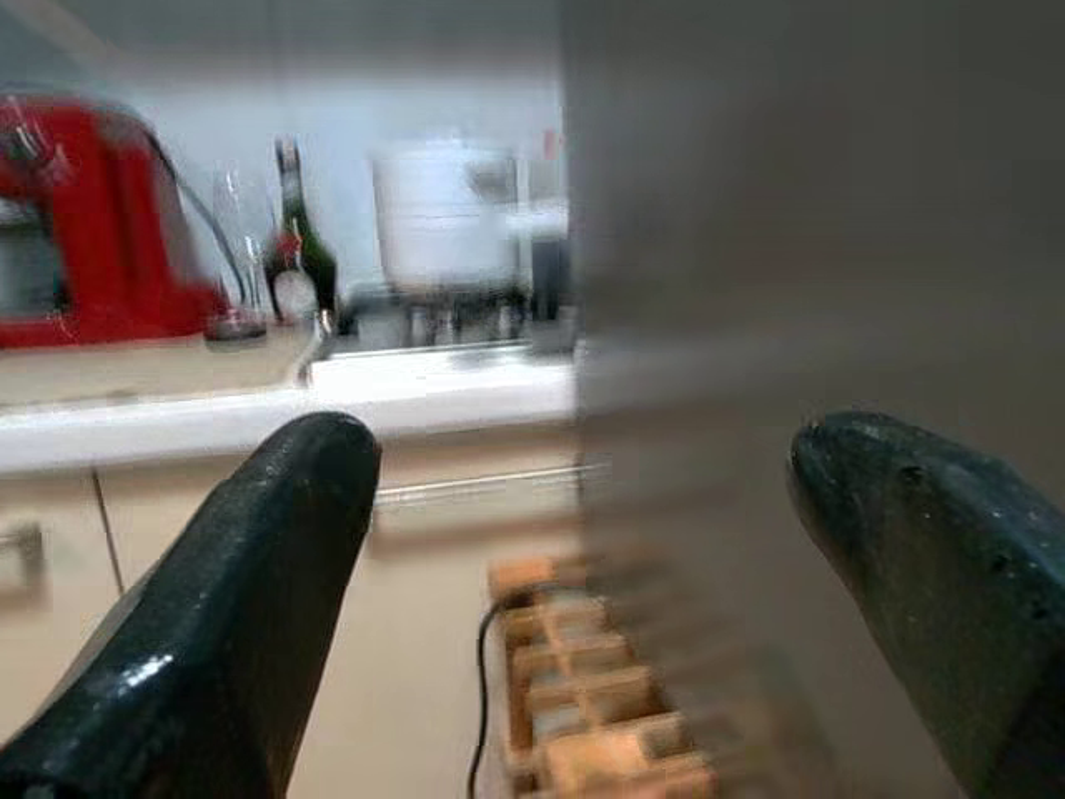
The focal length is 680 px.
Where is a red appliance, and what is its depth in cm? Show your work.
Location: (90, 208)
Edges: (113, 109), (113, 340)
Span in pixels = 340 − 109 = 231 px
True span ≈ 28.1 cm
Depth = focal length × true span / span in pixels = 680 × 28.1 / 231 = 82.7 cm
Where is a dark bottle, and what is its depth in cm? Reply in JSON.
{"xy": [317, 262], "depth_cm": 94.4}
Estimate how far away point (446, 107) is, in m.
1.006
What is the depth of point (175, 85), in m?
0.943
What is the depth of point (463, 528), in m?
0.582
